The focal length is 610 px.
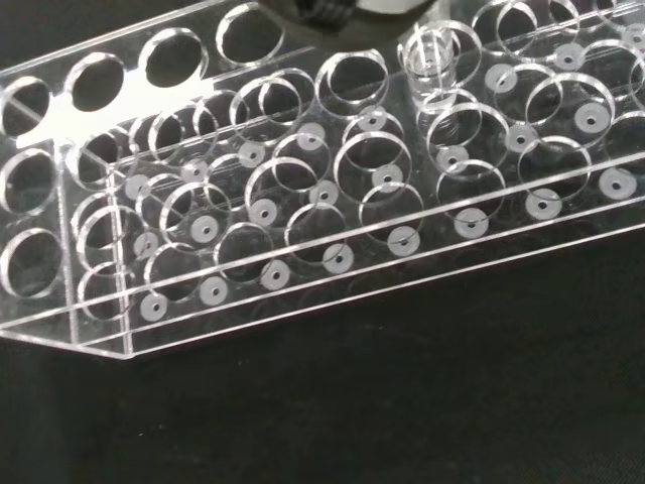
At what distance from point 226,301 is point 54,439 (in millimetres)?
83

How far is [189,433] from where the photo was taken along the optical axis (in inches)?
8.71

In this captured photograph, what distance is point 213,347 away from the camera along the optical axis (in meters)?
0.23

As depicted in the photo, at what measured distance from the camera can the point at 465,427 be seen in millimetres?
201

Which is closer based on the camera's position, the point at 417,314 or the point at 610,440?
the point at 610,440

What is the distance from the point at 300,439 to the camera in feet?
0.69

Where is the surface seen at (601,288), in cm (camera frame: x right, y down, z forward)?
(9.1, 1.5, 20.4)

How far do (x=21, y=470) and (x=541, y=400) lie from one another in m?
0.19

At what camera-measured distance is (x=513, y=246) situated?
0.704 feet

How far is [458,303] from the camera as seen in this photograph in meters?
0.21

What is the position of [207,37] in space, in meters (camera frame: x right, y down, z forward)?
(-0.035, -0.060, 0.181)

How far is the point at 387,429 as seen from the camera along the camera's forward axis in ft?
0.68

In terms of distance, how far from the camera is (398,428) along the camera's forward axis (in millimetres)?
205

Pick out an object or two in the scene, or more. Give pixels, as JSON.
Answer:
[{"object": "rack", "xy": [302, 232]}, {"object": "clear test tube", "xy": [433, 72]}]

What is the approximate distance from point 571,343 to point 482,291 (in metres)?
0.03

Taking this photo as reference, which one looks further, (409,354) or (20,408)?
(20,408)

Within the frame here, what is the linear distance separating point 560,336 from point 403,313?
0.05 meters
